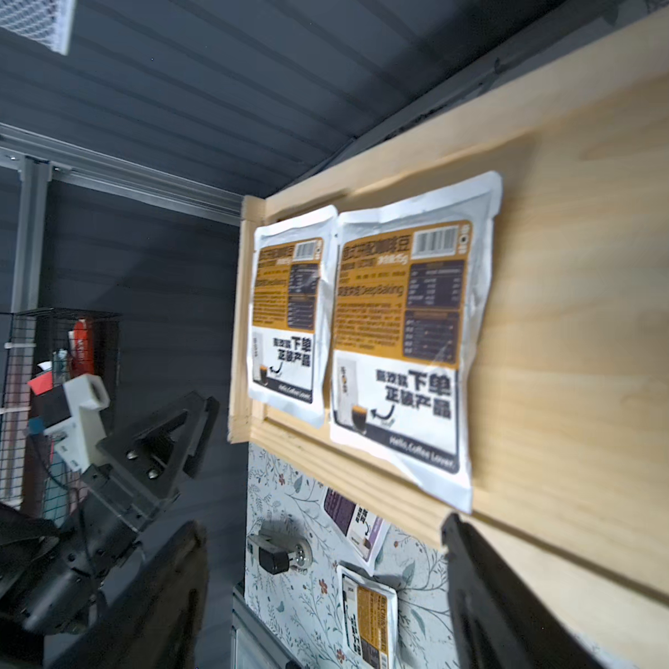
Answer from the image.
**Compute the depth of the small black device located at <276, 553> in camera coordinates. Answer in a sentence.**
The estimated depth of the small black device located at <276, 553> from the camera is 0.551 metres.

